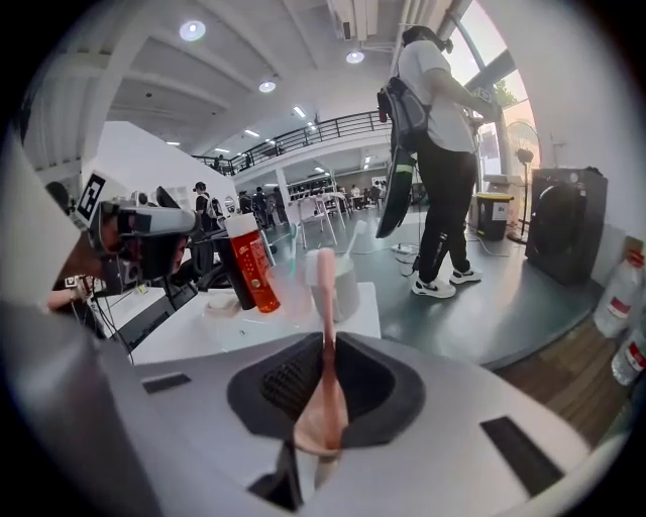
What is the distance between the camera and the spot at pixel (419, 237)? No need to be exact.
Answer:
The camera is 6 feet from the spot at pixel (419, 237).
how far is it the spot at pixel (419, 237) to the spot at pixel (349, 329)
No need to be exact.
Answer:
About 7 feet apart.
Which sits further from the lens, the spot at pixel (358, 123) or the spot at pixel (208, 327)?
Answer:
The spot at pixel (358, 123).
Does the spot at pixel (388, 248) lie farther from the camera than the spot at pixel (349, 329)? Write 1 for yes and 0 for no.
Answer:
1
